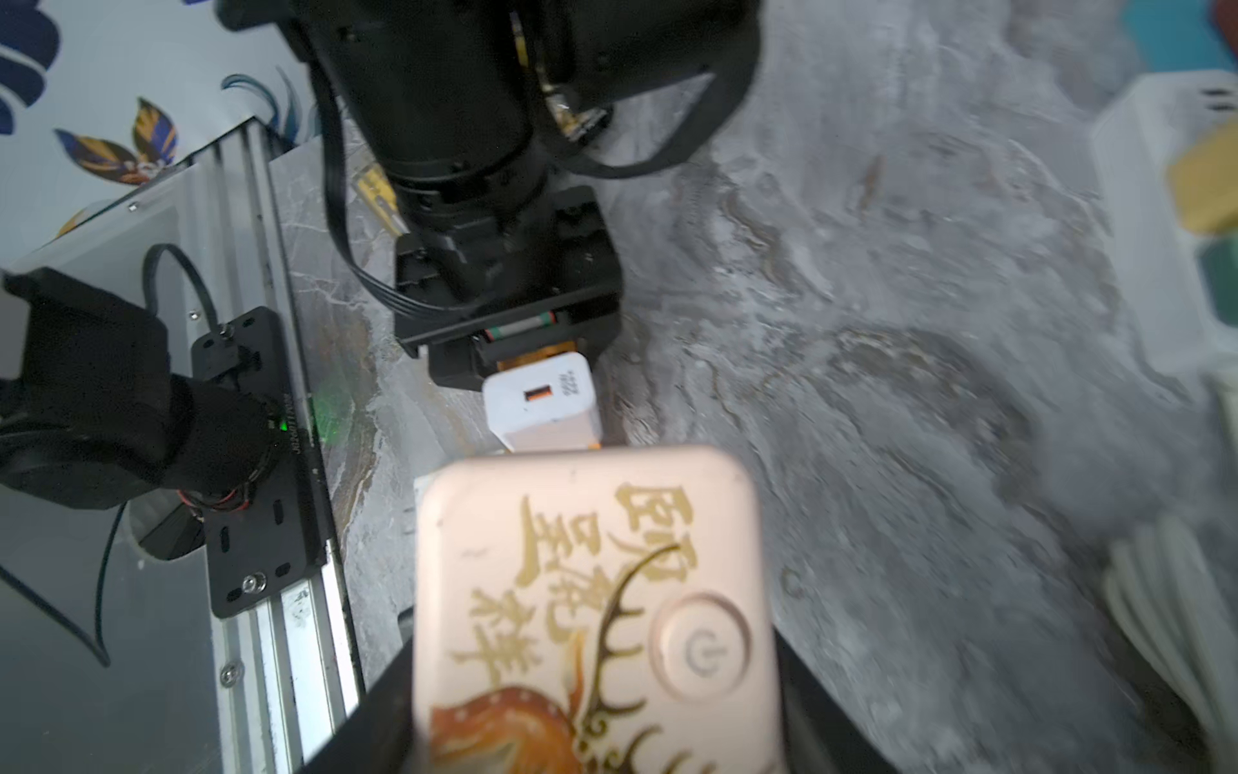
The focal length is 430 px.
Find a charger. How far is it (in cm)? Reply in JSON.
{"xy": [541, 400], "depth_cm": 19.4}
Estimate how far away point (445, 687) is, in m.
0.061
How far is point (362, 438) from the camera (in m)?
0.299
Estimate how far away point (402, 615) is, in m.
0.251
